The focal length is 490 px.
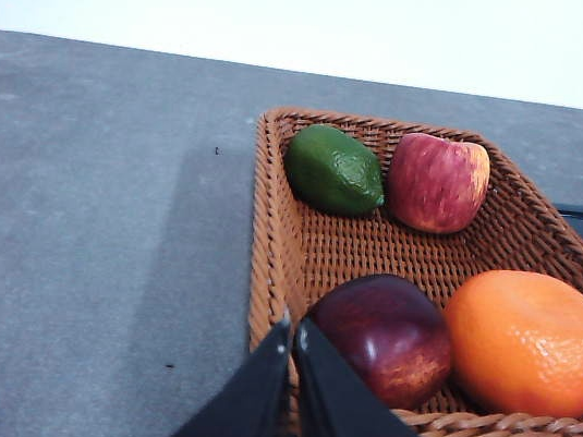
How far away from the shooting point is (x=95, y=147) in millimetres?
434

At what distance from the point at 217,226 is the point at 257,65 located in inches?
16.31

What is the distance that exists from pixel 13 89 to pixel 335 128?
0.340 metres

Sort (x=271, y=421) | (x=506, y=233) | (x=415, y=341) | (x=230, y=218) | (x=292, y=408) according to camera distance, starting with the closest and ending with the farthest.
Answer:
1. (x=271, y=421)
2. (x=292, y=408)
3. (x=415, y=341)
4. (x=506, y=233)
5. (x=230, y=218)

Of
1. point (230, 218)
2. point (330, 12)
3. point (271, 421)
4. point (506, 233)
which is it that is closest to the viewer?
point (271, 421)

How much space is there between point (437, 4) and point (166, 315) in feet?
1.935

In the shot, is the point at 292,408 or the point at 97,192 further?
the point at 97,192

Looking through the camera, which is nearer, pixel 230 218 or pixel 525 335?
pixel 525 335

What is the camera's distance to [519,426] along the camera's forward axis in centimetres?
17.6

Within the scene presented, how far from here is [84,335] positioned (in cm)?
26.3

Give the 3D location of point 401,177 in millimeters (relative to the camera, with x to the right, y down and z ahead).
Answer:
(78, -29, 350)

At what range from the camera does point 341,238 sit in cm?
35.3

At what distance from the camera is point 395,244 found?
0.357 metres

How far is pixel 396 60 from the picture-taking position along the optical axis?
2.351 ft

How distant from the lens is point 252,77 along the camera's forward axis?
0.665 metres

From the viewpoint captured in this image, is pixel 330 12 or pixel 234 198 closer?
pixel 234 198

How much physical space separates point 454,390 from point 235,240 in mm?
174

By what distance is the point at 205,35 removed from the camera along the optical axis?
684mm

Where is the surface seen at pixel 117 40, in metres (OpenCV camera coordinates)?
(-0.238, -0.243, 0.682)

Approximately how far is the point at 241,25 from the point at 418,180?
44.2cm

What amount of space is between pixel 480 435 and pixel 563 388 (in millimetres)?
59

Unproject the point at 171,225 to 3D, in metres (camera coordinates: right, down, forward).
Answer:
(-0.086, 0.005, 0.357)

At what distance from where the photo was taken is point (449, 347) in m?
0.213
